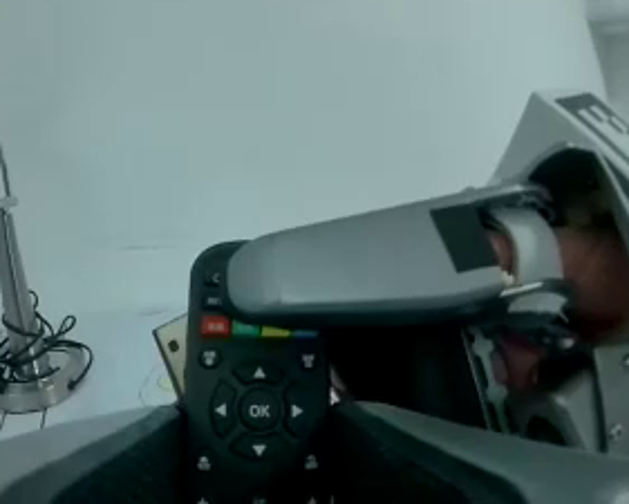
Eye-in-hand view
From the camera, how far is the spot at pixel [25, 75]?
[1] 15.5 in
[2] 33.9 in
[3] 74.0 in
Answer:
1
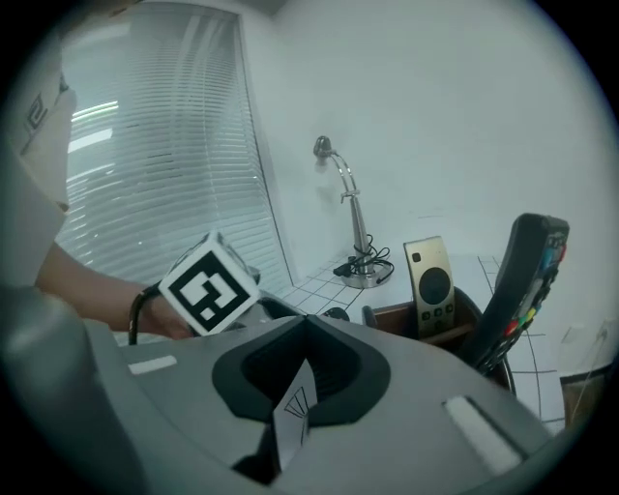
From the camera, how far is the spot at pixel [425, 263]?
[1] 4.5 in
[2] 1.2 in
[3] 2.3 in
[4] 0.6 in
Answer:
1
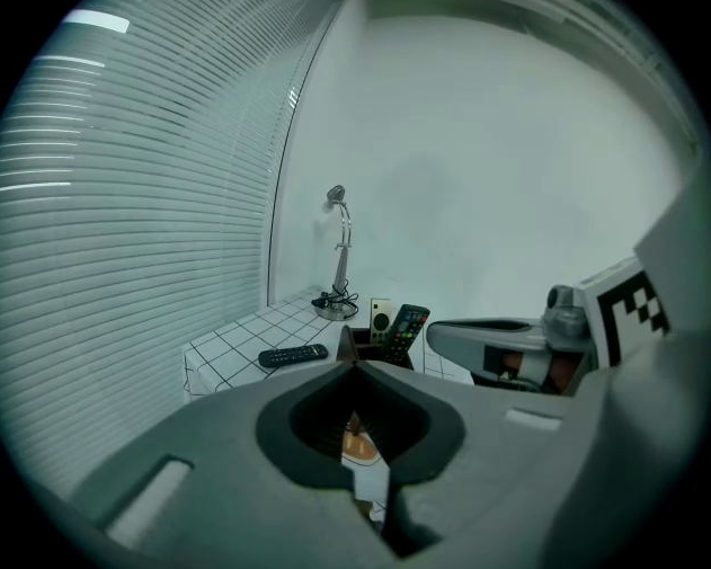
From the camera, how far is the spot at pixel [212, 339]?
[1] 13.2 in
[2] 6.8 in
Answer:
1
